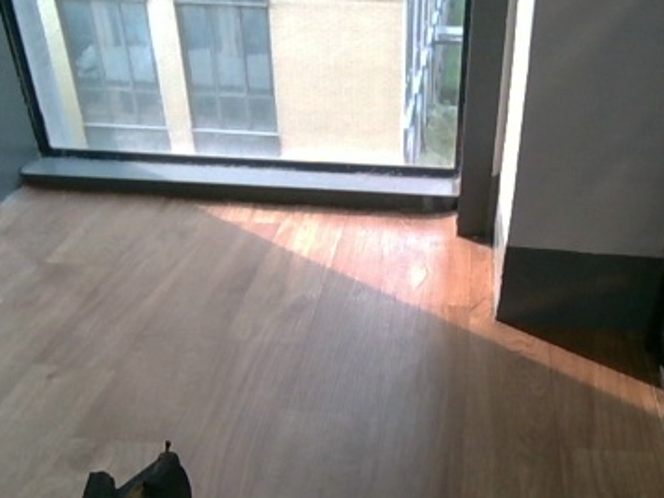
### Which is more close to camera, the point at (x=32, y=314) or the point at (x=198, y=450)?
point at (x=198, y=450)

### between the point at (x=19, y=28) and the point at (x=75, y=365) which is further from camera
point at (x=19, y=28)

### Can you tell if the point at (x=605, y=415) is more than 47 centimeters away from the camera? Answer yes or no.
yes

